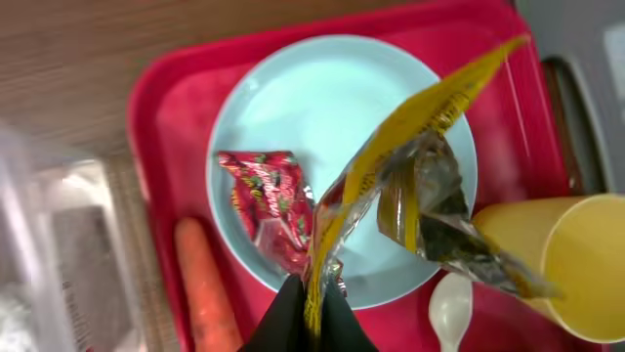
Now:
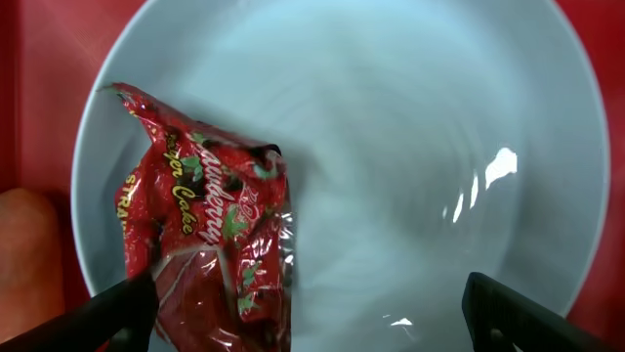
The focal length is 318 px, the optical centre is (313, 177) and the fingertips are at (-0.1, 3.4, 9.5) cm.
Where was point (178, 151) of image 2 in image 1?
[247, 175]
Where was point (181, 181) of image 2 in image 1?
[253, 187]
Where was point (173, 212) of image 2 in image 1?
[255, 203]
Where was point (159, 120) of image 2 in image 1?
[236, 162]
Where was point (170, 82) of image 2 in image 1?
[238, 141]
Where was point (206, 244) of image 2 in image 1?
[273, 218]
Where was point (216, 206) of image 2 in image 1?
[271, 197]
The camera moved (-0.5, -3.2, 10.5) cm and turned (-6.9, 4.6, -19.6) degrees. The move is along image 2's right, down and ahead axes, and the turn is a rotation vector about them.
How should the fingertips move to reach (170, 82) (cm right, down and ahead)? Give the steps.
In image 1: (238, 141)
Lens distortion: small
With the camera's turn undone = (238, 141) rotated by (6.9, -4.6, 19.6) degrees = (233, 72)
Parallax in x = 233 - 170 = 63 px
Pixels from centre = 233 - 313 = -80 px
Depth = (focal length * move right - pixels from centre * move ahead) / parallax = (318 * (-0.5) - (-80) * 10.5) / 63 = (-159 - (-840)) / 63 = 681 / 63 = 10.8 cm
Right of the camera = (x - centre x) * depth / focal length = (170 - 313) * 10.8 / 318 = -4.9 cm
Down from the camera = (y - centre y) * depth / focal length = (82 - 177) * 10.8 / 318 = -3.2 cm
Offset = (right, down, depth) - fingertips = (-4.9, -3.2, 10.8) - (-0.1, 3.4, 9.5) = (-4.8, -6.6, 1.3) cm
Would closing now pinch that exact spot? no
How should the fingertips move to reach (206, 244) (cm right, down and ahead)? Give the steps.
In image 1: (273, 218)
Lens distortion: small
With the camera's turn undone = (273, 218) rotated by (6.9, -4.6, 19.6) degrees = (242, 160)
Parallax in y = 160 - 244 = -84 px
Pixels from centre = 160 - 177 = -17 px
Depth = (focal length * move down - pixels from centre * move ahead) / parallax = (318 * (-3.2) - (-17) * 10.5) / (-84) = (-1017.6 - (-178.5)) / (-84) = -839.1 / (-84) = 10.0 cm
Right of the camera = (x - centre x) * depth / focal length = (206 - 313) * 10.0 / 318 = -3.4 cm
Down from the camera = (y - centre y) * depth / focal length = (244 - 177) * 10.0 / 318 = 2.1 cm
Offset = (right, down, depth) - fingertips = (-3.4, 2.1, 10.0) - (-0.1, 3.4, 9.5) = (-3.3, -1.3, 0.5) cm
Would closing now pinch that exact spot? maybe
